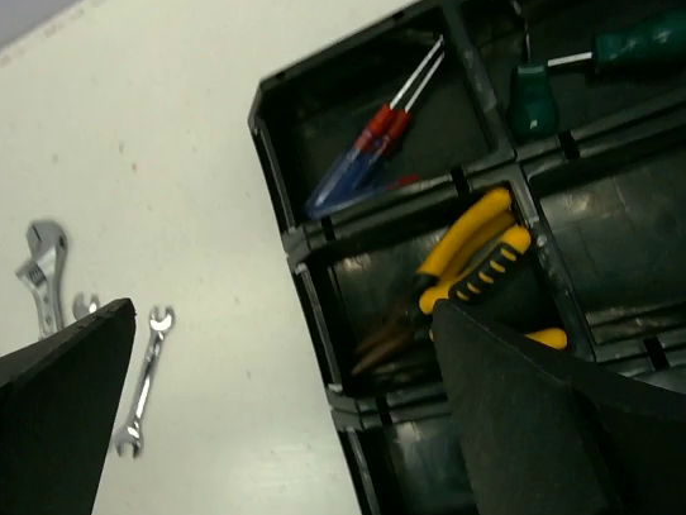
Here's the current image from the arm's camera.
- Straight-line distance, gripper fingertips to the small adjustable wrench at (x=41, y=273)?
- 44.5 cm
- Along the approach direction, how far is the green screwdriver past the fingertips?
- 21.2 cm
- How far apart sideways are the gripper tips and the green screwdriver, and in what direction?
- 23.4 cm right
